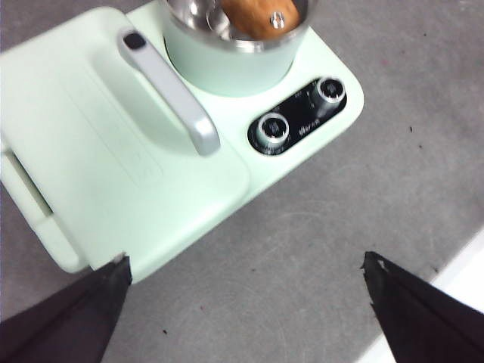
Q1. Edge to edge, how wide is the knob at <273, 126> (centimetres)?
A1. 3.3 centimetres wide.

Q2. Depth of the potato from the viewer (centimetres)?
A2. Around 33.3 centimetres.

